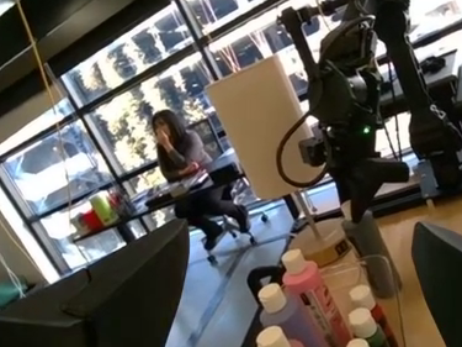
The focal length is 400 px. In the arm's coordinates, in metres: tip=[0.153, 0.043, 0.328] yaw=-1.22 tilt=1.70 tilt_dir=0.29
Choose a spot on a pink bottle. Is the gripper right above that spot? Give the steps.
Pink bottle: at (303, 282)
Spot straight below the gripper: below the picture
Gap right in the picture ~ -0.049 m
Gap up in the picture ~ 0.366 m
Picture right, in the arm's axes = (cos(yaw), sin(yaw)) = (cos(-1.22), sin(-1.22)) = (0.344, -0.939)
Picture up, in the arm's axes = (-sin(yaw), cos(yaw)) = (0.939, 0.344)
Move = gap right * picture right + gap up * picture up = -0.049 * (0.344, -0.939) + 0.366 * (0.939, 0.344) = (0.327, 0.172) m
Target = tip + move = (0.153, 0.043) + (0.327, 0.172) = (0.480, 0.215) m
Length of the move = sqrt(0.327**2 + 0.172**2) = 0.369 m
Lined up (within 0.02 m)? 0.369 >= 0.02, so no
